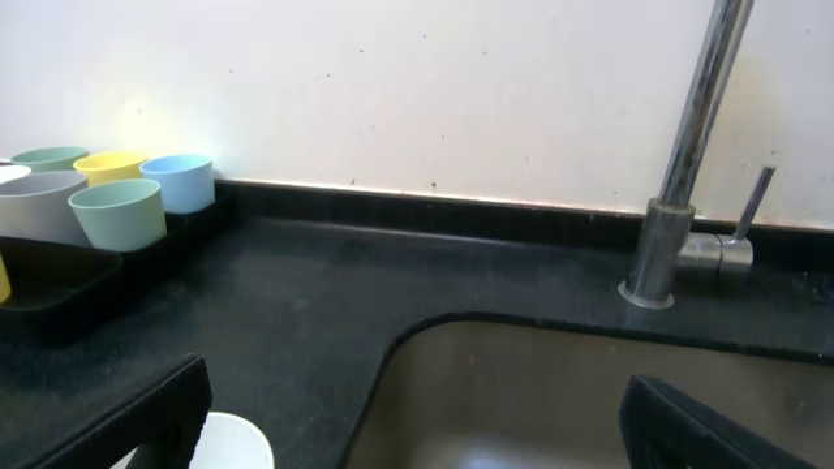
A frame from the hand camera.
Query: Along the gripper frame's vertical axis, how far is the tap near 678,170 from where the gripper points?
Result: down 3.8 centimetres
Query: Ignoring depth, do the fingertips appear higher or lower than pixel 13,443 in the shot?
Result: higher
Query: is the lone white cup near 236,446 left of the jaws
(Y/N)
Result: Y
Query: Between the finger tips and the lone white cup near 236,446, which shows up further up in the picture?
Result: the finger tips
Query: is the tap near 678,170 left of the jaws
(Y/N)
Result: N
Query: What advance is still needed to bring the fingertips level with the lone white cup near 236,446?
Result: 8.4 centimetres
